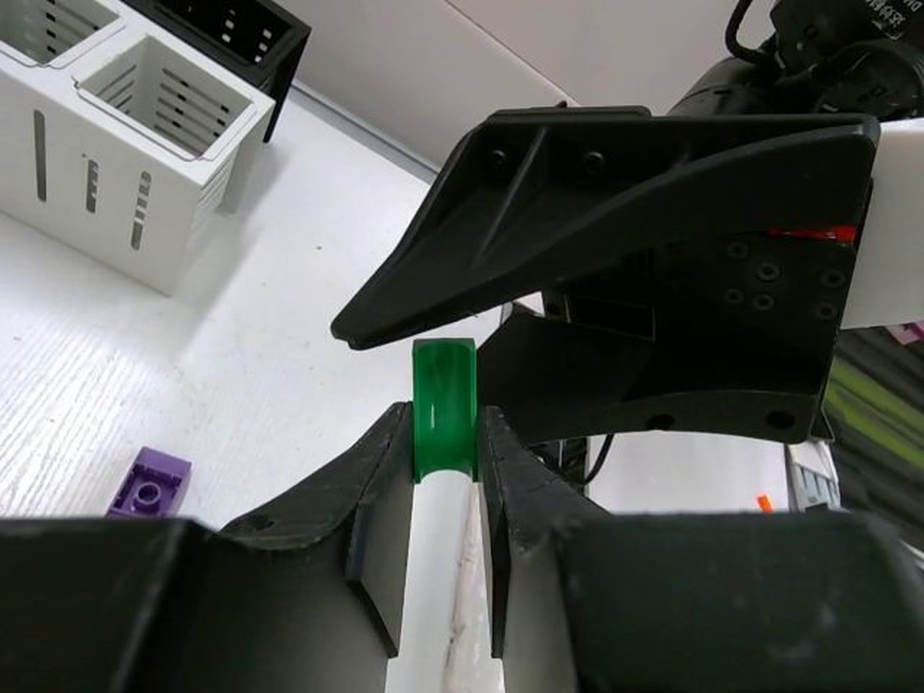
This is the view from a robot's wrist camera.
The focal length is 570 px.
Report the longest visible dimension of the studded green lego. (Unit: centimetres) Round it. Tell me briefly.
My estimate is 3 centimeters.
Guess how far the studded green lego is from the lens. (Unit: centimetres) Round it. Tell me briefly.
Somewhere near 14 centimeters.
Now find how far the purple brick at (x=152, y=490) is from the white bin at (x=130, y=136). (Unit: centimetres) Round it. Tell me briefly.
It comes to 21 centimeters.
